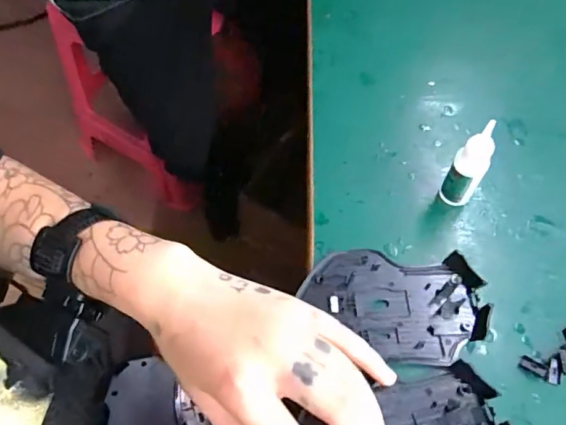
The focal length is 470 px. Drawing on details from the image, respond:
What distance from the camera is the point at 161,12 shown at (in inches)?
31.55

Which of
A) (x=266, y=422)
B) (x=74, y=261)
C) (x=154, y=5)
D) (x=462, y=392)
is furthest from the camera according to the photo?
(x=154, y=5)

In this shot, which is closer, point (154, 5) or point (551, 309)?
point (551, 309)

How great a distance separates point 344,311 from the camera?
0.301 meters

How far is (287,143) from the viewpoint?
33.52 inches

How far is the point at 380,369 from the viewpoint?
0.272 meters

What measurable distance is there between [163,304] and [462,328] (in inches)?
7.23

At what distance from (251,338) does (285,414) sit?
4.0 cm

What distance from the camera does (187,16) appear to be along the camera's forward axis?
2.704 ft

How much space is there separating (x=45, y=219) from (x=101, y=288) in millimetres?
71

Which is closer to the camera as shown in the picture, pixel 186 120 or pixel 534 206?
pixel 534 206

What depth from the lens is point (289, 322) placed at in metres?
0.260

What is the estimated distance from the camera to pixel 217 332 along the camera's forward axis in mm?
248

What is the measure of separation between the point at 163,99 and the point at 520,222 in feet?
2.118

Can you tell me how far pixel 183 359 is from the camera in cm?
25.4

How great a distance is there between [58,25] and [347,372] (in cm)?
110.1

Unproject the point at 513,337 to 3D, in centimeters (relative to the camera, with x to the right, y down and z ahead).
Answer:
(14.4, 7.8, 29.7)

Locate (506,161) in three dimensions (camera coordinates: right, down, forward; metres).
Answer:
(0.171, -0.039, 0.365)

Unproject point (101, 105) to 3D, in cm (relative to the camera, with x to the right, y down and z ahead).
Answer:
(-43.5, -25.5, 112.0)

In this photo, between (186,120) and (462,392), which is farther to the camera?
(186,120)

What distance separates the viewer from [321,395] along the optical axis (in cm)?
22.8

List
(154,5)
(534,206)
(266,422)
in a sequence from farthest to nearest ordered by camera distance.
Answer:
(154,5)
(534,206)
(266,422)

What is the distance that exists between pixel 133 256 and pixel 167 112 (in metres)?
0.577
